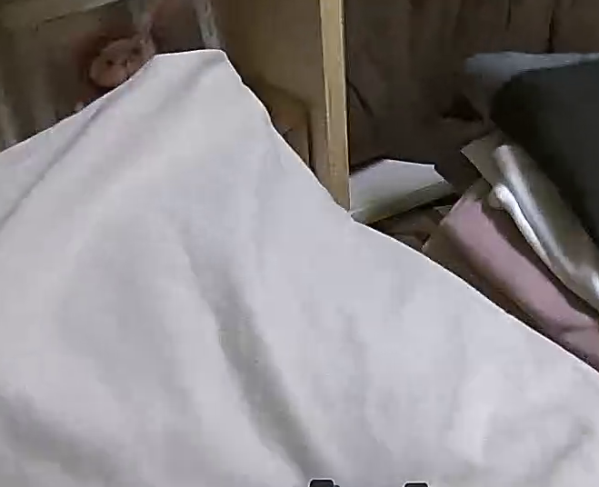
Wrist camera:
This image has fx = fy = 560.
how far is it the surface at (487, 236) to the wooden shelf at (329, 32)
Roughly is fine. approx. 16 centimeters
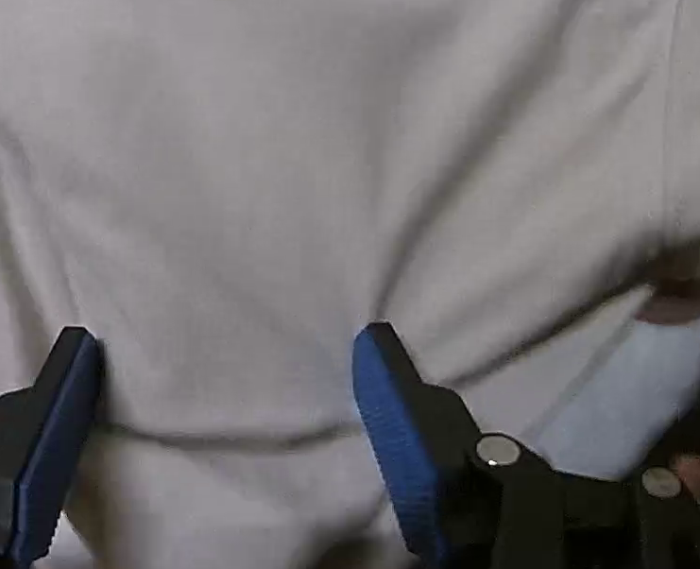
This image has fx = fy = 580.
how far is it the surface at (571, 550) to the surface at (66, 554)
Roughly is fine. approx. 11 centimeters
